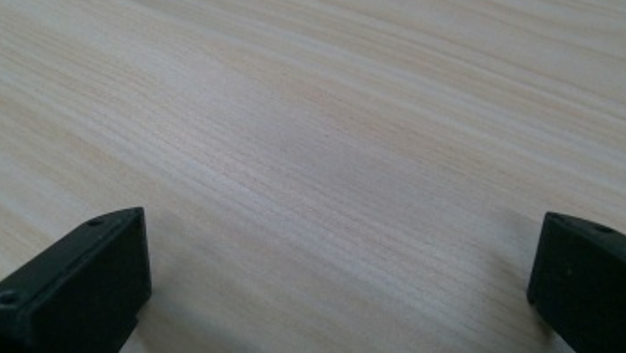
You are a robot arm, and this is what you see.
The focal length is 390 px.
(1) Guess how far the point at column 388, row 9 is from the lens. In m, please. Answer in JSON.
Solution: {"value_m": 0.147}
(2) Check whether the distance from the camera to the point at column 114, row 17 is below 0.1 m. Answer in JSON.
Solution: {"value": false}
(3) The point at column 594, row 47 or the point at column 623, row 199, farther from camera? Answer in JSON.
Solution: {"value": "point at column 594, row 47"}
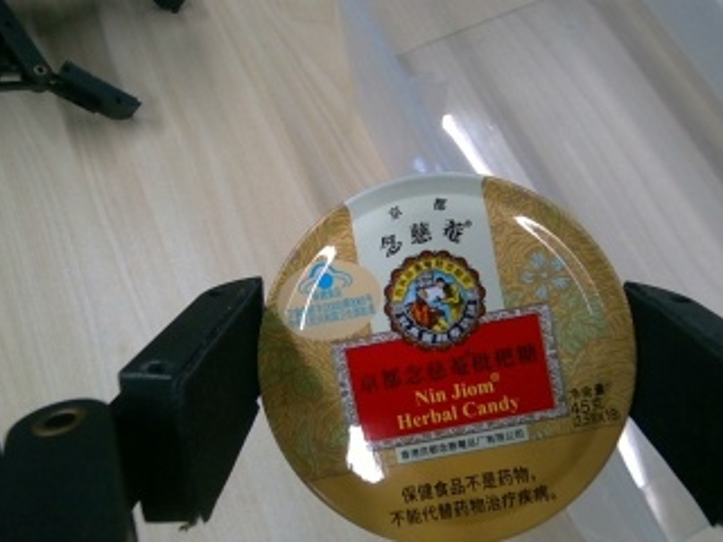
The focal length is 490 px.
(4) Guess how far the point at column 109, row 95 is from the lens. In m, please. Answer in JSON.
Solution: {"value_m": 0.278}
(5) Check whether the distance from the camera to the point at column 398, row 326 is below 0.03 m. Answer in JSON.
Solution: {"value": false}
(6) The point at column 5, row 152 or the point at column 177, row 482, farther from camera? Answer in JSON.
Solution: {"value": "point at column 5, row 152"}
